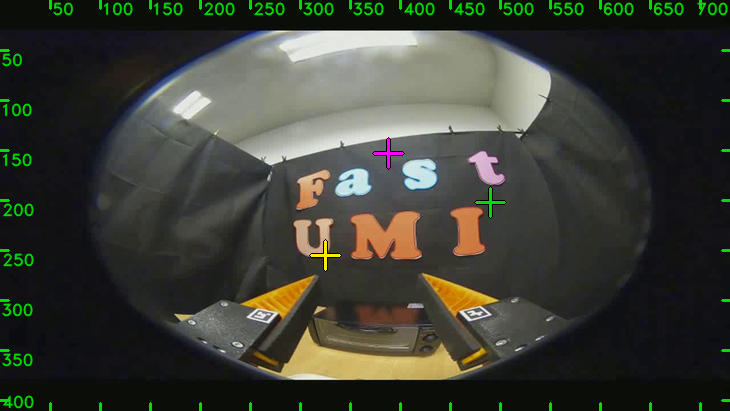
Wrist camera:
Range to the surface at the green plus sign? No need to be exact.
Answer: The z-distance from the camera to the surface at the green plus sign is 83 cm.
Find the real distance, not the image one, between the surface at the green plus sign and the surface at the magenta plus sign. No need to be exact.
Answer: Measured point to point, the surface at the green plus sign and the surface at the magenta plus sign are 68 cm apart.
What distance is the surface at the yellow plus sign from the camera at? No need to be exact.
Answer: The surface at the yellow plus sign lies at roughly 105 cm from the camera.
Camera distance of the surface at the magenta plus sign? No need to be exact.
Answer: Measured from the camera, the surface at the magenta plus sign is 110 cm away.
